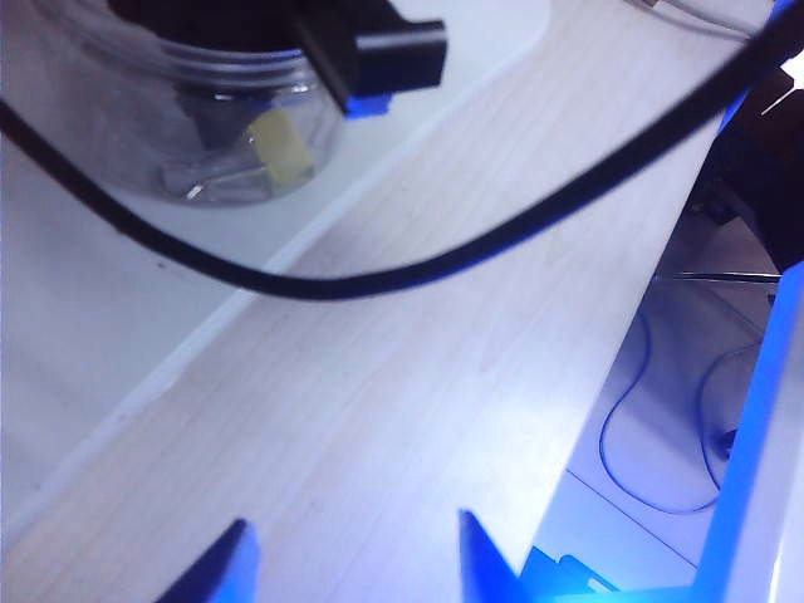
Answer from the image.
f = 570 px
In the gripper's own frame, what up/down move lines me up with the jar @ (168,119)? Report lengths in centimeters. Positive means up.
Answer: 4.4
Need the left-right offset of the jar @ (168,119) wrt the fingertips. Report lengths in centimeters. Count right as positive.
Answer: -6.6
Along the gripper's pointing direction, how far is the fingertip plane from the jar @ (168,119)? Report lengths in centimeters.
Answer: 11.4
